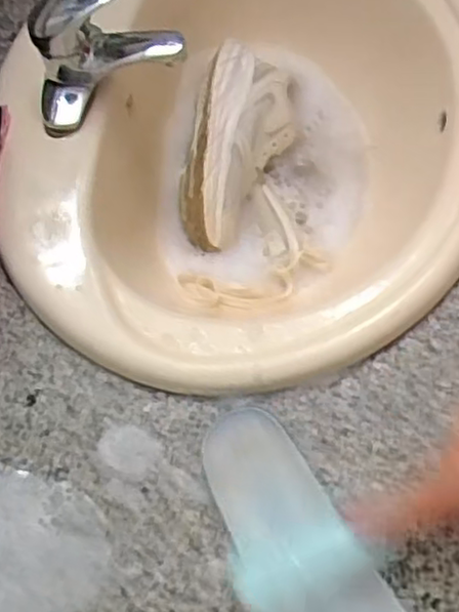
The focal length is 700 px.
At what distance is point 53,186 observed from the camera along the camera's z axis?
59.4cm

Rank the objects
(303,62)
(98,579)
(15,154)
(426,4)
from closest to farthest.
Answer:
(98,579) → (15,154) → (426,4) → (303,62)

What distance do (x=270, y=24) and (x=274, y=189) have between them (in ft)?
0.639

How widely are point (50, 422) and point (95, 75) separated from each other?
0.972 feet

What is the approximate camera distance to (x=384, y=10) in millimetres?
706

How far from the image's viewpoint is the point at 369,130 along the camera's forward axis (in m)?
0.742

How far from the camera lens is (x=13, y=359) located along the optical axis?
55.2cm

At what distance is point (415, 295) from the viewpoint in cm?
54.0

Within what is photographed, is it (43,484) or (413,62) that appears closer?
(43,484)

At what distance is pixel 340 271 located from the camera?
66.1 centimetres

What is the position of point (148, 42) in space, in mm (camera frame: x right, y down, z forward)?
(-72, -233, 601)

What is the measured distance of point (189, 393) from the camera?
1.713 feet

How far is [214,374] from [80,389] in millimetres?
102

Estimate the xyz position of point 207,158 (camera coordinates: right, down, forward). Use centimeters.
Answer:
(-2.1, -14.0, 65.4)

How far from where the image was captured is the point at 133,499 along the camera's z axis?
503 millimetres

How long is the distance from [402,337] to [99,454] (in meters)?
0.235

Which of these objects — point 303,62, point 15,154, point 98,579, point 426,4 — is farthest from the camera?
point 303,62

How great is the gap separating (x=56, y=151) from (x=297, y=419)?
0.308 meters

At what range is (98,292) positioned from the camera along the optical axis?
547 millimetres

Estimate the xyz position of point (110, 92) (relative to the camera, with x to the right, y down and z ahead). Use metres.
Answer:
(-0.111, -0.198, 0.638)

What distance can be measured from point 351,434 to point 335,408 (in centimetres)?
2.1

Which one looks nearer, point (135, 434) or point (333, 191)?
point (135, 434)

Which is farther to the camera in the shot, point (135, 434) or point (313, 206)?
point (313, 206)
